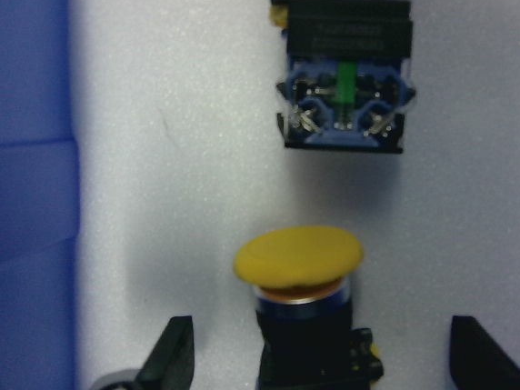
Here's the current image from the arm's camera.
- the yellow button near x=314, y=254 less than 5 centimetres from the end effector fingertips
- yes
